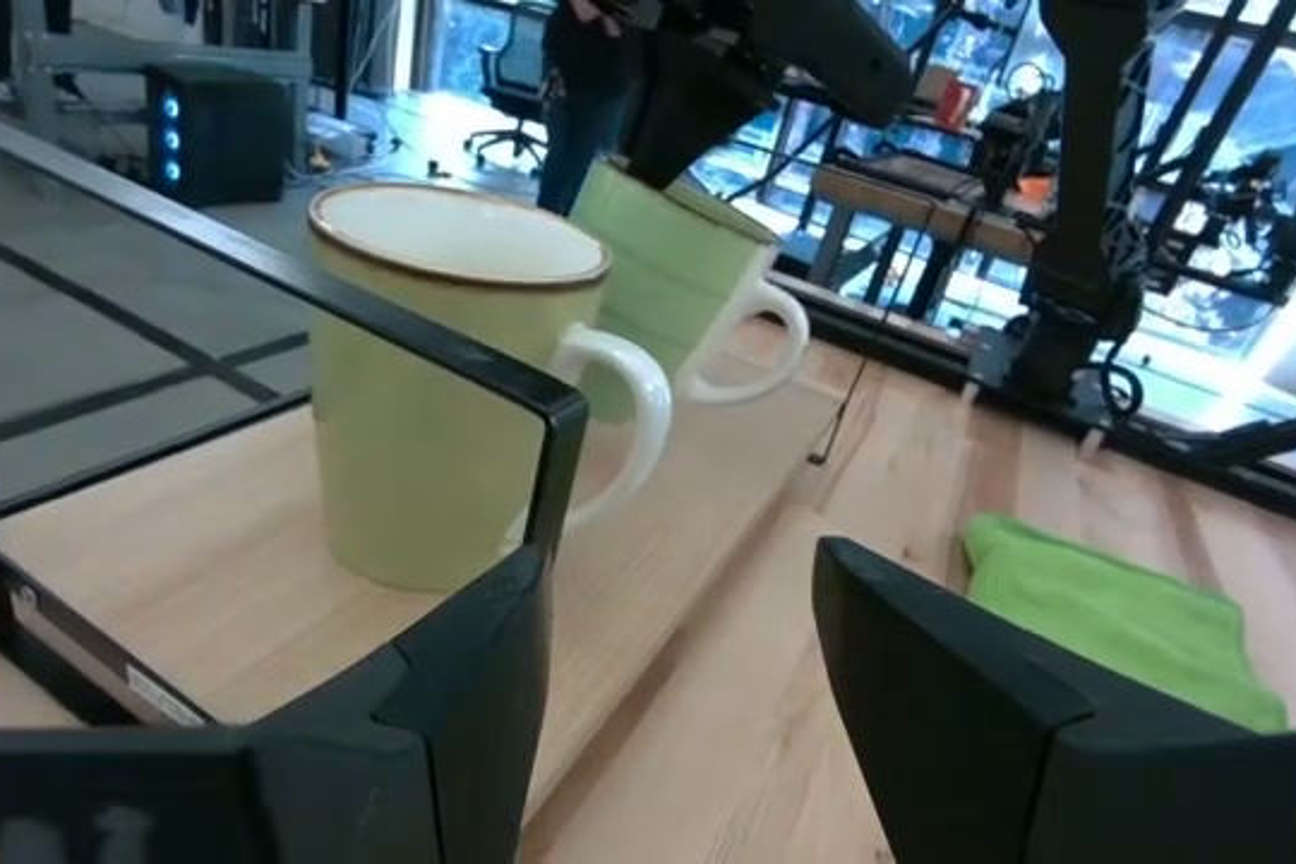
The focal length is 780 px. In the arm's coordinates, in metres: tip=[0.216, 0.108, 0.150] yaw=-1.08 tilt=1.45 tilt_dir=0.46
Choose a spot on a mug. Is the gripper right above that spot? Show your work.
Mug: pixel (433, 502)
Going straight down, the gripper lands: below the image
Error right in the image ≈ -0.050 m
Error up in the image ≈ 0.127 m
Image right, in the arm's axes = (cos(yaw), sin(yaw)) = (cos(-1.08), sin(-1.08)) = (0.471, -0.882)
Image up, in the arm's axes = (-sin(yaw), cos(yaw)) = (0.882, 0.471)
Move = error right · image right + error up · image up = -0.050 · (0.471, -0.882) + 0.127 · (0.882, 0.471) = (0.088, 0.104) m
Target = tip + move = (0.216, 0.108) + (0.088, 0.104) = (0.304, 0.212) m
Distance to move = √(0.088² + 0.104²) = 0.136 m
Lined up (within 0.02 m)? 0.136 ≥ 0.02, so no
